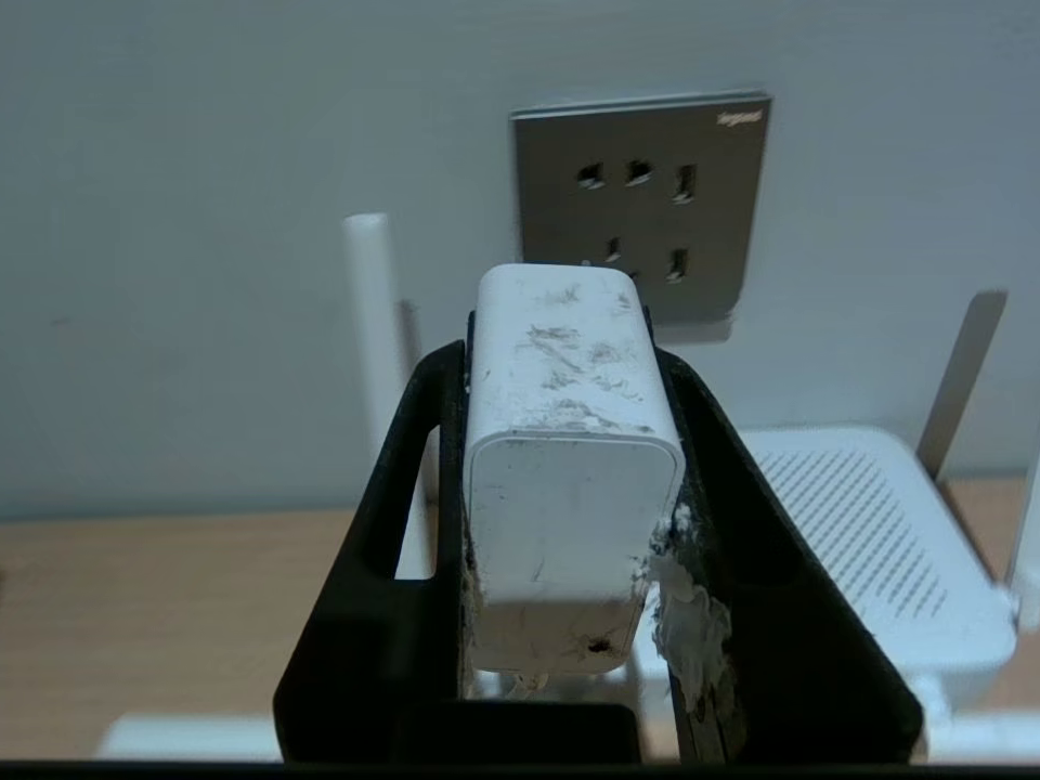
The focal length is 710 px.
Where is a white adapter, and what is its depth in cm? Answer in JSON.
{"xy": [566, 455], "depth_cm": 8.8}
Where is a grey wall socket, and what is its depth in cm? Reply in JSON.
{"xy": [641, 205], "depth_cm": 24.4}
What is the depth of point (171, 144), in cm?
24.9
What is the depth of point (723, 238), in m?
0.25
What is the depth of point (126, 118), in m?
0.24
